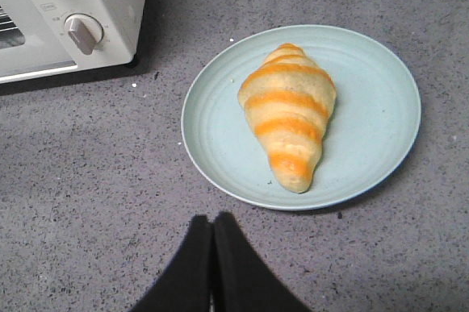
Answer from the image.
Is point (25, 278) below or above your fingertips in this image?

Below

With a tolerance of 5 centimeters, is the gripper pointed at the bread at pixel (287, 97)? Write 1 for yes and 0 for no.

0

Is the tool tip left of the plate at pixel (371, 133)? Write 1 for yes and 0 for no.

1

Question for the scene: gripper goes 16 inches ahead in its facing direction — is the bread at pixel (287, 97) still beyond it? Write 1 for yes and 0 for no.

0

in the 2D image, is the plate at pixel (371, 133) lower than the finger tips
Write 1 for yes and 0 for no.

0

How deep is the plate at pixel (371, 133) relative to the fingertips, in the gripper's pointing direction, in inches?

Roughly 8 inches

